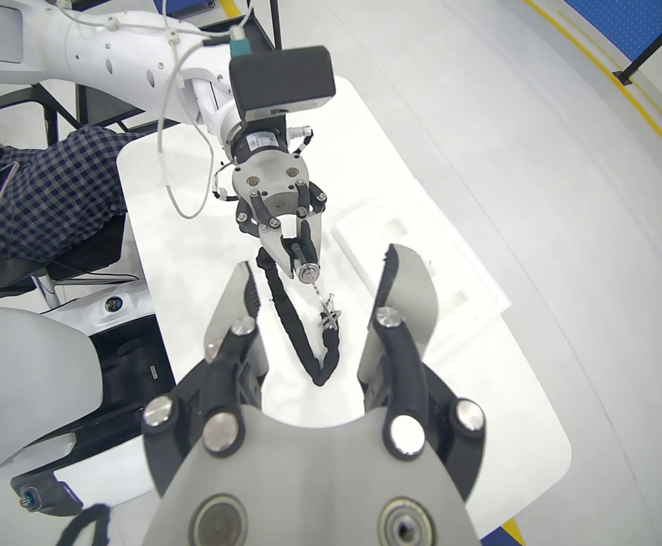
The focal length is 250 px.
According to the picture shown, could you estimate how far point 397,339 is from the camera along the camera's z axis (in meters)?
0.08

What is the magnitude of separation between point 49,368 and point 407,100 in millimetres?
1758

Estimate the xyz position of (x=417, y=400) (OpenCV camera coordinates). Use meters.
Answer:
(0.025, 0.036, 0.063)

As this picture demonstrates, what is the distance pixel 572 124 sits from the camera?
1394mm

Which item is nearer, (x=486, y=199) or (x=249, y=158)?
(x=249, y=158)

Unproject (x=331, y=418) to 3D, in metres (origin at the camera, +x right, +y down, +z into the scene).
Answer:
(0.018, 0.267, 0.421)

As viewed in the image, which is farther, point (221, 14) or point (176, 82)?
point (221, 14)

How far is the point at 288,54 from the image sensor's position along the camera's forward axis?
0.15 meters

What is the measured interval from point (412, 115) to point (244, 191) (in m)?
1.48

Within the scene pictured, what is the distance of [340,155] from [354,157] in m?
0.03

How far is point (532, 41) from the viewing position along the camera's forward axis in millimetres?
1595

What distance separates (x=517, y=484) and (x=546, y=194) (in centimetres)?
144.4

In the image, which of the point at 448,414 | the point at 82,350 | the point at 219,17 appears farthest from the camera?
the point at 219,17

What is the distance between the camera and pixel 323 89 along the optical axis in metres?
0.17

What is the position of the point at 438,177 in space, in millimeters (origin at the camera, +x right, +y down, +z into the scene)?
(606, -447, 1250)

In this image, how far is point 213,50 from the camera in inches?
9.66

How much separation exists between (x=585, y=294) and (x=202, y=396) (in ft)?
5.50

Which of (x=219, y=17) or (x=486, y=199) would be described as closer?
(x=486, y=199)

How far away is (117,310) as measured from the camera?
0.70 metres

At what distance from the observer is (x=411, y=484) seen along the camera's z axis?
48 mm

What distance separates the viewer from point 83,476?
583 mm

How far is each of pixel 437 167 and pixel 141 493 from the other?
1.70 meters

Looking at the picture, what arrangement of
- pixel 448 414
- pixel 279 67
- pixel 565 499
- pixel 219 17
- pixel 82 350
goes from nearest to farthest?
pixel 448 414 < pixel 279 67 < pixel 82 350 < pixel 565 499 < pixel 219 17
